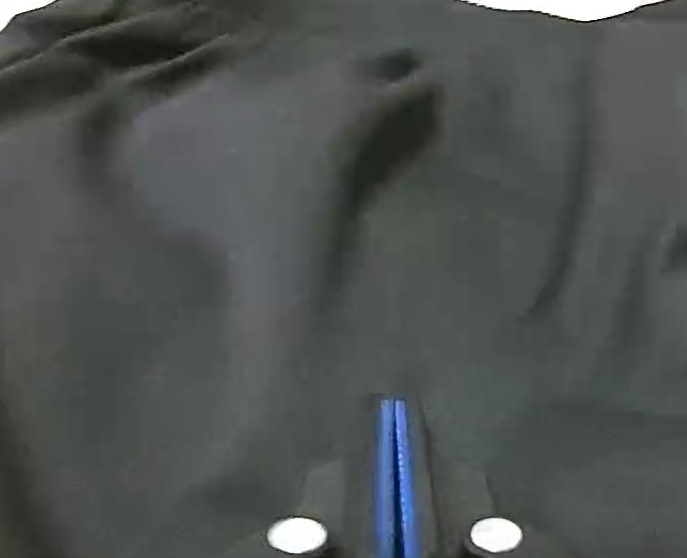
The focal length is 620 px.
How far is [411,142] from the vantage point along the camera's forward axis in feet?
0.679

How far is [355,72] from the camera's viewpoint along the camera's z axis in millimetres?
227

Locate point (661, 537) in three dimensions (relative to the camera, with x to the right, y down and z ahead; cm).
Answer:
(8.0, 6.7, 13.1)

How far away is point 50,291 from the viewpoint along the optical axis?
15.3cm

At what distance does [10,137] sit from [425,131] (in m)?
0.145

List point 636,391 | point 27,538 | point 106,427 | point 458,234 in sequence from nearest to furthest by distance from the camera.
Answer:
1. point 27,538
2. point 106,427
3. point 636,391
4. point 458,234

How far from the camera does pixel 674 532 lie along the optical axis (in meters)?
0.132

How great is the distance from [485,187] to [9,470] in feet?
0.536

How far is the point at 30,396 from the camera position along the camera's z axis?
0.453 feet

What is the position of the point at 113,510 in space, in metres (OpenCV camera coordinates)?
(-0.054, 0.053, 0.128)

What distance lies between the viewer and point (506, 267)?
6.95 inches

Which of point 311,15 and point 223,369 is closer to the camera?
point 223,369

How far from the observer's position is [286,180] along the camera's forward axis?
0.628ft

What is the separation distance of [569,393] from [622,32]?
19.6 cm

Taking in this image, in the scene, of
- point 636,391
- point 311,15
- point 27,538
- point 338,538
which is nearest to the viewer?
point 338,538

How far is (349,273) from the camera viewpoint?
0.570 ft

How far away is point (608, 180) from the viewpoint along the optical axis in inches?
8.02

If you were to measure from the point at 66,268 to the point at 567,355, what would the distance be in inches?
5.58

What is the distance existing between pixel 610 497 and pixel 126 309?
13.5 cm

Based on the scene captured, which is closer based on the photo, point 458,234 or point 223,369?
point 223,369

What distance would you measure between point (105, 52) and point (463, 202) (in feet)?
0.469

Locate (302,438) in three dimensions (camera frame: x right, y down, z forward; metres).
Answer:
(-0.010, 0.038, 0.144)

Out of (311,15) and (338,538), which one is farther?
(311,15)
